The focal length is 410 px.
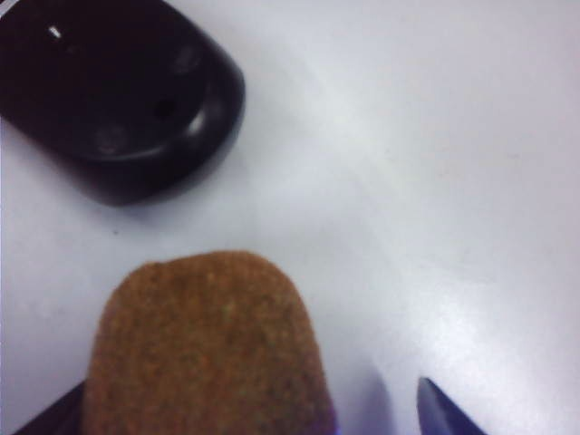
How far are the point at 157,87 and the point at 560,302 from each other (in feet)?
0.417

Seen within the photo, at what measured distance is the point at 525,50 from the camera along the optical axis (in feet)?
0.498

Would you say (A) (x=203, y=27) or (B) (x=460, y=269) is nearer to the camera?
(B) (x=460, y=269)

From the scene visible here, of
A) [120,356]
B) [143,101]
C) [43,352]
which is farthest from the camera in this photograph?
[43,352]

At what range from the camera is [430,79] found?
5.85 inches

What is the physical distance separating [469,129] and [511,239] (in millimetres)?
40

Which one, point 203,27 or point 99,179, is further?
point 203,27

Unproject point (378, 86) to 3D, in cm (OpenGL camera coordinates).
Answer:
(2.9, 4.7, -14.8)

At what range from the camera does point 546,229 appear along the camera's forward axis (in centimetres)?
13.0

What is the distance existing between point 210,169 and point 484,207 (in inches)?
3.44

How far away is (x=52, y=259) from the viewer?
5.12 inches

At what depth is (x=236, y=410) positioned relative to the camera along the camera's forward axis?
6.9 cm

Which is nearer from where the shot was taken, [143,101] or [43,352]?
[143,101]

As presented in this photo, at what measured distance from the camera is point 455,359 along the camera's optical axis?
119 mm

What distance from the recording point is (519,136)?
0.461ft

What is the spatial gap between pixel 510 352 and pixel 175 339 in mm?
96

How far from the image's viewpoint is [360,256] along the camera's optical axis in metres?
0.129

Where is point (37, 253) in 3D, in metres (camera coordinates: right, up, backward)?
(-0.082, -0.011, -0.131)

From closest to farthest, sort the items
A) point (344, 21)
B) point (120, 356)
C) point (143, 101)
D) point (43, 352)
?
1. point (120, 356)
2. point (143, 101)
3. point (43, 352)
4. point (344, 21)

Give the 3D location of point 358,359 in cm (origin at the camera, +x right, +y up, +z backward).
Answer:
(1.8, -4.1, -11.9)

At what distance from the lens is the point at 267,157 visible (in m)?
0.140

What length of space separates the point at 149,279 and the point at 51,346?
0.067m

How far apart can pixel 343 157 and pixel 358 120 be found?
0.015 meters
